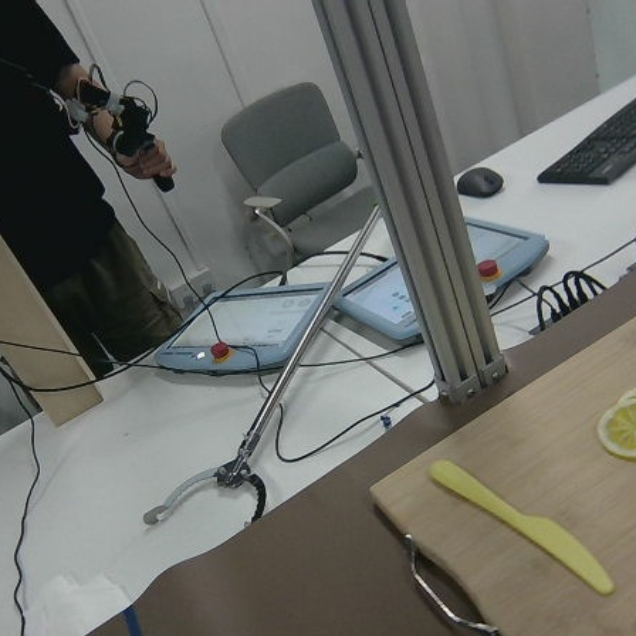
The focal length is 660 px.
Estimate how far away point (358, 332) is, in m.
1.04
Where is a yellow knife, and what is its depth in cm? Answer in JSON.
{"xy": [537, 528], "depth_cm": 48.0}
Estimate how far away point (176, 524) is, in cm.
82.4
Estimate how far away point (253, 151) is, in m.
2.31
